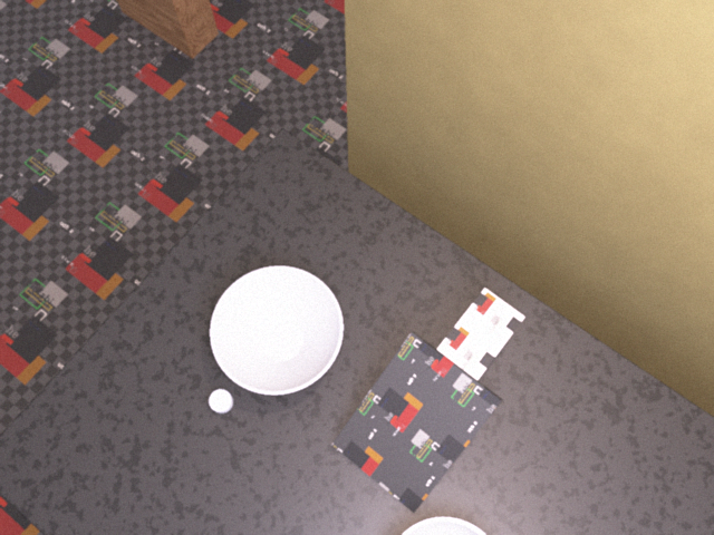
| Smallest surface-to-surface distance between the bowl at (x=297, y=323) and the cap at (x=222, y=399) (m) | 0.04 |
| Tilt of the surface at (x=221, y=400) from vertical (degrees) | 90 |
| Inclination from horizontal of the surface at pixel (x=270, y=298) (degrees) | 45 |
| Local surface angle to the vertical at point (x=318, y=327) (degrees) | 46 |
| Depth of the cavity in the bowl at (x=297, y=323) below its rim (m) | 0.05 |
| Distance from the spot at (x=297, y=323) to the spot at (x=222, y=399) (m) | 0.14 |
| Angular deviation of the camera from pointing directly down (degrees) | 21 |
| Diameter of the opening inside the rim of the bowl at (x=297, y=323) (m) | 0.16 |
